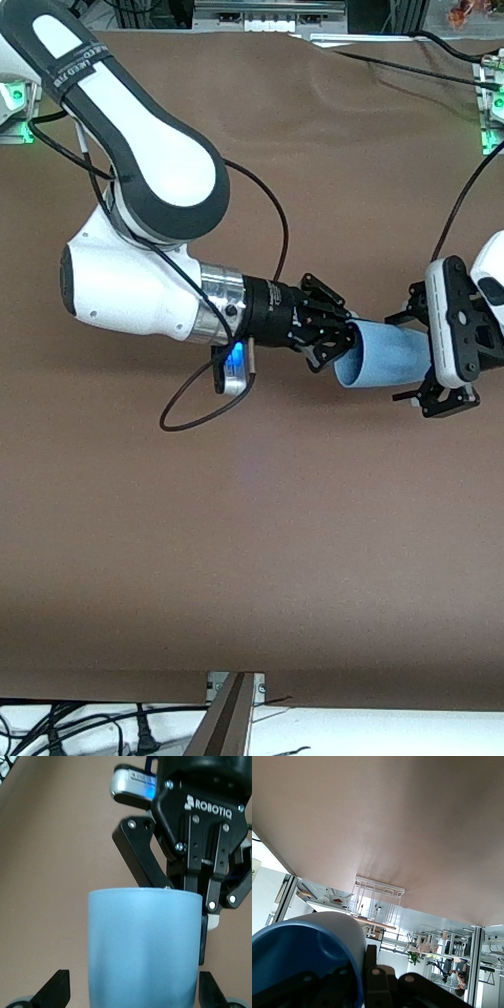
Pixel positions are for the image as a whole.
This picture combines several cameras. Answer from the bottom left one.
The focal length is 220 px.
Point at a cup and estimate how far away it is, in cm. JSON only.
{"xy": [144, 955], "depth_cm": 11.0}
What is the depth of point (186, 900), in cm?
12.0
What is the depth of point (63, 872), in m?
0.506
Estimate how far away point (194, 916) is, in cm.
12.5
